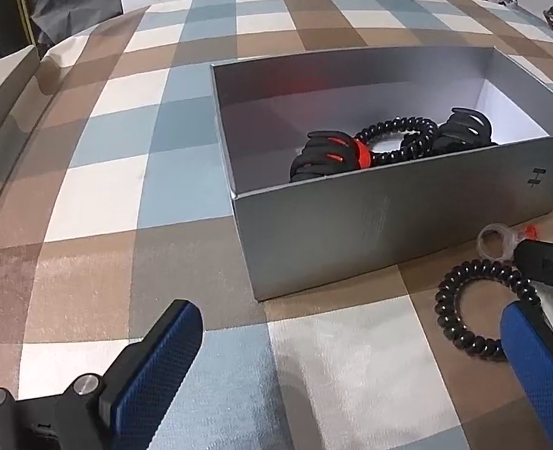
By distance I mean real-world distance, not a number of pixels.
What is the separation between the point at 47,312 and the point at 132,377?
4.65 inches

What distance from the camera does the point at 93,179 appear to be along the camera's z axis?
0.725 feet

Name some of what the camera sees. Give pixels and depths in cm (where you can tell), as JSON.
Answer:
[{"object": "grey box", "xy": [380, 224], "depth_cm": 14.2}, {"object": "coil hair tie", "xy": [399, 138]}]

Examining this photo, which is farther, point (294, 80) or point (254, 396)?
point (294, 80)

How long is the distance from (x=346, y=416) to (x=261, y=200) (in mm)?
86

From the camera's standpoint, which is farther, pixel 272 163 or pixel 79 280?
pixel 272 163

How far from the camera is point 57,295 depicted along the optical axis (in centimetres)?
16.7

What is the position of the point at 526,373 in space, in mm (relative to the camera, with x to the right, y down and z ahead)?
(65, 42, 79)

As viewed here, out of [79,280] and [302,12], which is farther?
[302,12]

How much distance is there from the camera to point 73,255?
0.184 meters

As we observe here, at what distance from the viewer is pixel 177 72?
12.03 inches

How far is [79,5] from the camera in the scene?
4.540 feet

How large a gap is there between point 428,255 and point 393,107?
0.100 meters

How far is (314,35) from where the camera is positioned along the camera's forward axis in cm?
34.6

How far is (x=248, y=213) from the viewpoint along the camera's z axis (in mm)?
120

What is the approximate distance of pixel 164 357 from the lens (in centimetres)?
9.2

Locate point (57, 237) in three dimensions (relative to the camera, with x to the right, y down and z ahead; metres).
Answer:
(-0.130, 0.009, 0.192)

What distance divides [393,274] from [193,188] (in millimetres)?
118
